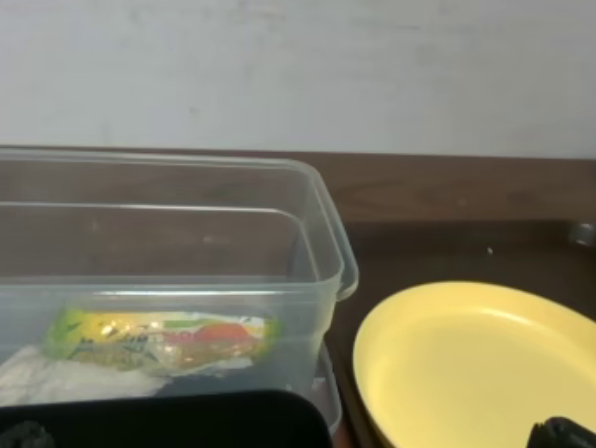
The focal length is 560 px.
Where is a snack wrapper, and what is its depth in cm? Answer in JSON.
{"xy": [157, 343], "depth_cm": 30.1}
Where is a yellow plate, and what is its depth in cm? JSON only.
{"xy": [483, 360], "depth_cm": 35.0}
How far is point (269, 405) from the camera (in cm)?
26.2
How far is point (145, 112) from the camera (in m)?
0.562
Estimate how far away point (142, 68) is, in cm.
53.9
